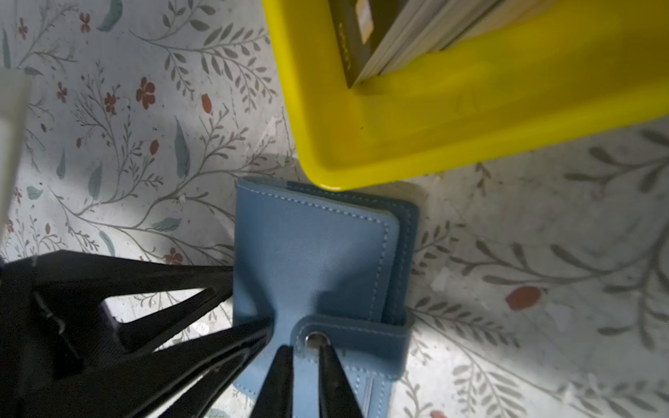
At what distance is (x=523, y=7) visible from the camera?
0.078 metres

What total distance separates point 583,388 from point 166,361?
14.0 cm

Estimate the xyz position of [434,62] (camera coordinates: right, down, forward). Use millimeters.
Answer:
(34, -47, 97)

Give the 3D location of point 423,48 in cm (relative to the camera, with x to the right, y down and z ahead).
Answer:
(2.7, -4.6, 8.7)

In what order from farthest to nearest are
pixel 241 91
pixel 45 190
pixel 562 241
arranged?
pixel 45 190, pixel 241 91, pixel 562 241

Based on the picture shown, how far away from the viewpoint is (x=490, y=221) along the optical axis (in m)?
0.101

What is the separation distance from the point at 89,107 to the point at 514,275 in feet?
0.840

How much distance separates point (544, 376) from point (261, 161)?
137 millimetres

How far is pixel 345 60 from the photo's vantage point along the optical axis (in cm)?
9.9

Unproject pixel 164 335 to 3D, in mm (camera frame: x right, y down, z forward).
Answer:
(-84, 58, 126)

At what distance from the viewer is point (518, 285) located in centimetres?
10.2

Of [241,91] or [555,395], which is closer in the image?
[555,395]

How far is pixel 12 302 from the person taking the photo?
0.078 m

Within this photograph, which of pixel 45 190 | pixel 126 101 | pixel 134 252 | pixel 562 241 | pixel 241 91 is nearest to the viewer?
pixel 562 241

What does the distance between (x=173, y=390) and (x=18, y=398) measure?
0.038 meters

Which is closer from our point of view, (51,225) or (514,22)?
(514,22)

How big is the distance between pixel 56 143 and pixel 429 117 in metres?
0.268

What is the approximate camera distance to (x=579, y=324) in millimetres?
98

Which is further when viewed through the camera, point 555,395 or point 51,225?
point 51,225

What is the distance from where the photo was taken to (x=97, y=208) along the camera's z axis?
0.607 ft

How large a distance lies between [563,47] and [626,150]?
0.033 m

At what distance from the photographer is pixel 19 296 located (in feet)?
0.263

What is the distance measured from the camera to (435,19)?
0.225 feet
